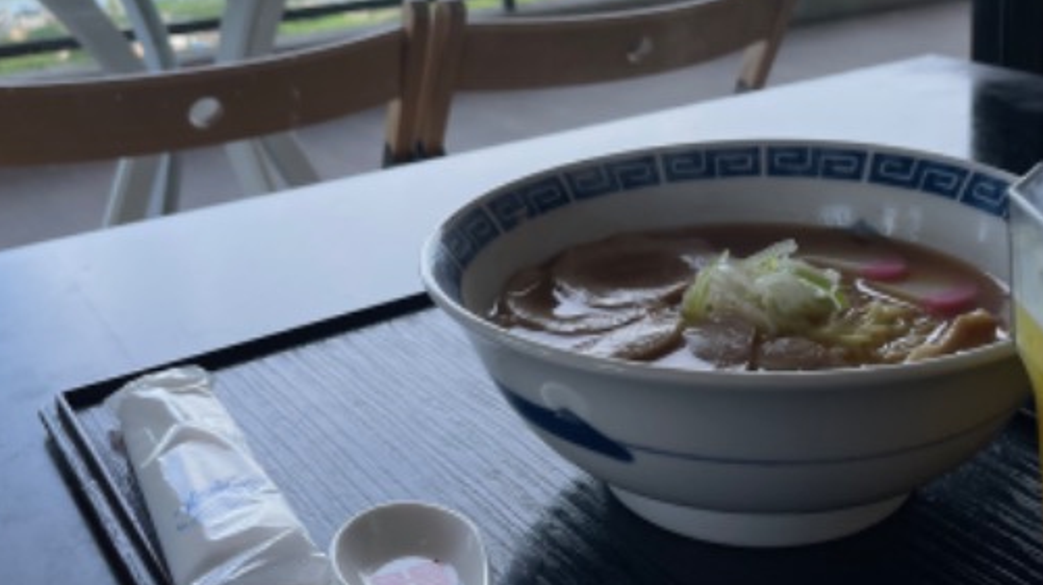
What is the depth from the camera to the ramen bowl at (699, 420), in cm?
40.6
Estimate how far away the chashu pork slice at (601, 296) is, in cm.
54.2
